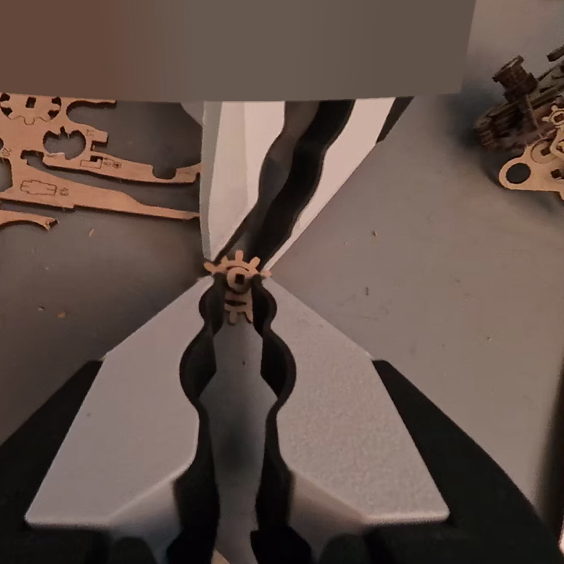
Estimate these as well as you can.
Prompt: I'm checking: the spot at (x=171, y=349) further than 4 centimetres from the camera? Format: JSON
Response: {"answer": true}

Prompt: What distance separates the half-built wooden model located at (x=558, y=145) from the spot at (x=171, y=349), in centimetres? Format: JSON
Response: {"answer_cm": 20.4}

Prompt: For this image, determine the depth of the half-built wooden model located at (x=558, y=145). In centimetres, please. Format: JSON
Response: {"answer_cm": 21.1}

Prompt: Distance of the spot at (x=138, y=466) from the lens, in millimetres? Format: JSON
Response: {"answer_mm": 67}

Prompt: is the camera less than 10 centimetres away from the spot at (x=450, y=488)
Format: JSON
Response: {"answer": true}

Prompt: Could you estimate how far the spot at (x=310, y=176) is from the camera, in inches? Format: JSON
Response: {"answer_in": 6.2}

